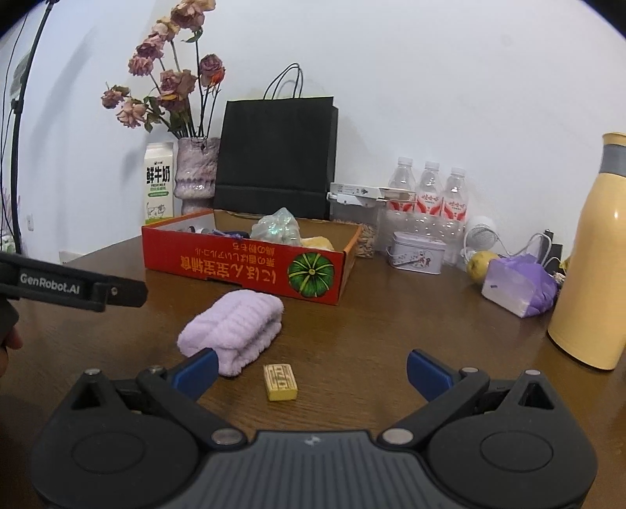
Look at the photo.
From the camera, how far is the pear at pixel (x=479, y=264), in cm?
It's 46.6 centimetres away.
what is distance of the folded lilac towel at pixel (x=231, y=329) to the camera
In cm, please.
The folded lilac towel at pixel (x=231, y=329) sits about 21.8 centimetres away.
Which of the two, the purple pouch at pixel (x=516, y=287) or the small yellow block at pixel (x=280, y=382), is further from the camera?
That would be the purple pouch.
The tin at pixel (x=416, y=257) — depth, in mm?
It's roughly 525 millimetres from the lens.
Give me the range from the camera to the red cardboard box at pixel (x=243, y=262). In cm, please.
About 36.9 centimetres.
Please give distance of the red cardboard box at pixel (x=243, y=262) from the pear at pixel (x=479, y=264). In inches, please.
My estimate is 15.9 inches.
